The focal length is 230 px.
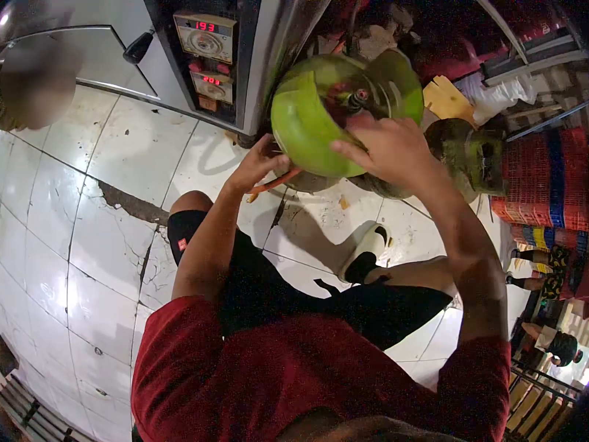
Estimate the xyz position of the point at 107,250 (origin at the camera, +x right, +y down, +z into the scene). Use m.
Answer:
(-0.732, 0.123, 0.666)

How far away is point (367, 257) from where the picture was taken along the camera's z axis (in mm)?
830

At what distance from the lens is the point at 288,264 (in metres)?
0.817

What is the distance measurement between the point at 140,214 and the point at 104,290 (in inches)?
15.51

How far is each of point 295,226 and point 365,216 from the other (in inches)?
11.68

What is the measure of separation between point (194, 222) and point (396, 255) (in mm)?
845

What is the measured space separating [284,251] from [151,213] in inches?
20.31

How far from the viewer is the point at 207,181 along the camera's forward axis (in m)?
0.744

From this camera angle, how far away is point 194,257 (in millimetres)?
357

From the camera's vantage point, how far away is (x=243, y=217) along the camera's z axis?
784 millimetres

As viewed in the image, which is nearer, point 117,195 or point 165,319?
point 165,319

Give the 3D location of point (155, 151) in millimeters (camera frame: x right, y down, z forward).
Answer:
(-506, -254, 685)

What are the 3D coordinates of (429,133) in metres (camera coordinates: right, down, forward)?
(0.389, -0.244, 0.531)

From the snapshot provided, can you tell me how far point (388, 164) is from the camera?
0.258 meters

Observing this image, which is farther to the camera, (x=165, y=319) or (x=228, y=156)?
(x=228, y=156)

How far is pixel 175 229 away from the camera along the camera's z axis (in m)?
0.480

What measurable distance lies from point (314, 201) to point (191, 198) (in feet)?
1.559

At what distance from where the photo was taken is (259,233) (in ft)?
2.649

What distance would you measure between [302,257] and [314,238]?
0.287ft

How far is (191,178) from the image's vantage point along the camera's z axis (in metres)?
0.724
